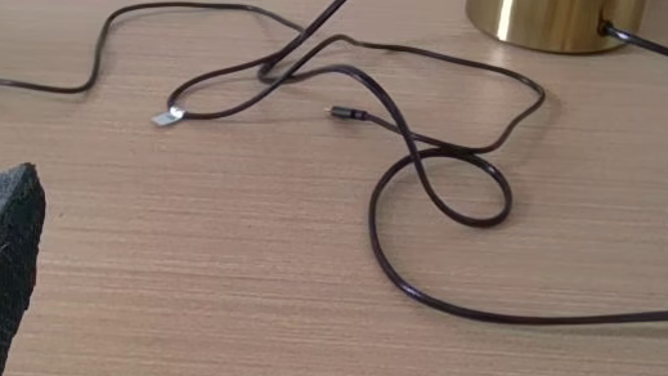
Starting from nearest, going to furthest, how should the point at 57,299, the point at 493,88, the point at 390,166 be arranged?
1. the point at 57,299
2. the point at 390,166
3. the point at 493,88

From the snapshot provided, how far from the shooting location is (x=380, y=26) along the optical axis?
1.874ft

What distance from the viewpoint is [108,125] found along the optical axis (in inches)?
18.14

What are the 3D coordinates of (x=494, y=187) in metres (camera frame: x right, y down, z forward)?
(0.083, 0.000, 0.430)

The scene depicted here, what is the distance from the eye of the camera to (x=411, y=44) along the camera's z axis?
0.552m

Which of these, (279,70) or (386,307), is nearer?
(386,307)

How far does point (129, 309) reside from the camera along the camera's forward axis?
34.8 centimetres

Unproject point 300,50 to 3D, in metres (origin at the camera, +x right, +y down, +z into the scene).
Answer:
(-0.022, -0.089, 0.539)

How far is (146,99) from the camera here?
19.00 inches

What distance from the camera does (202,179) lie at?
42.3 centimetres

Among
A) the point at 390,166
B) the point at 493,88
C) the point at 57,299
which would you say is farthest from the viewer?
the point at 493,88

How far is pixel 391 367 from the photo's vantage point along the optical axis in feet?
1.082

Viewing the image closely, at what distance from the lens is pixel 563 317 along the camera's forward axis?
35.4 cm

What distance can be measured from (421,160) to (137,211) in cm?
15.1

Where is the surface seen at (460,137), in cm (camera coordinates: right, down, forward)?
(7.0, -2.8, 46.6)

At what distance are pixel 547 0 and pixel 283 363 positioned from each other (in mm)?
311

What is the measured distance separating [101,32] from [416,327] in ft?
1.041

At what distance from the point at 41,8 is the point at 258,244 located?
0.293 m

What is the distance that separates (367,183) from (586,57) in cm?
20.8

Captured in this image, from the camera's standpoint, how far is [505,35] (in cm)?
55.2

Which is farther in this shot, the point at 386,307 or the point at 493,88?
the point at 493,88

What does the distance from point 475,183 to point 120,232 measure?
18.1cm
